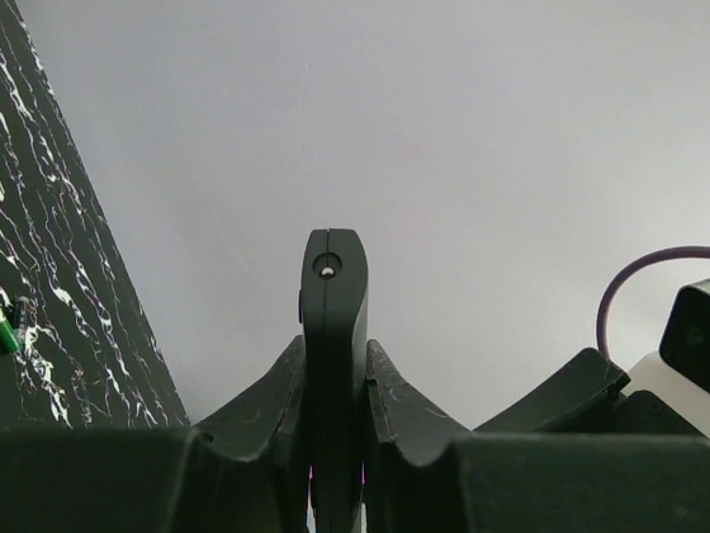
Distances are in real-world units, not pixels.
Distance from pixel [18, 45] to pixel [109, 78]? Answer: 130 mm.
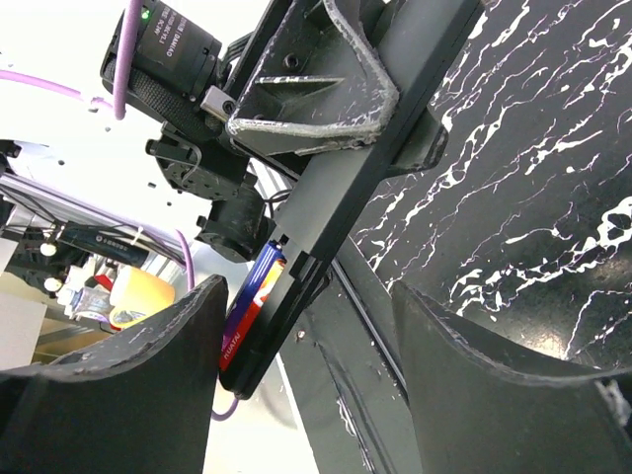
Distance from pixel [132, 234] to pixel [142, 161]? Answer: 461 mm.
